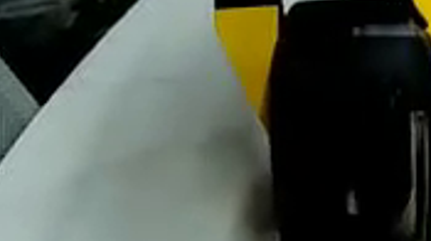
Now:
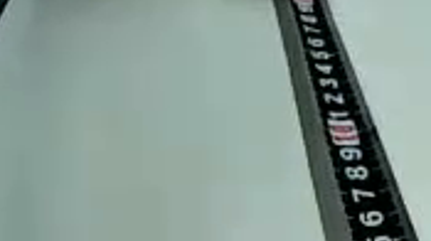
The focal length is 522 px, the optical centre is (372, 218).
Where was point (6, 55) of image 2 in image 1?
out of view
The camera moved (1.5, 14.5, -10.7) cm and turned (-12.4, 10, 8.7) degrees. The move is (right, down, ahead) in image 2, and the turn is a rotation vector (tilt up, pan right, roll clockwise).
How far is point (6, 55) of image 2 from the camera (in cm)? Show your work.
In image 1: out of view, so can't triangulate
Depth by eye ≈ 24.4 cm
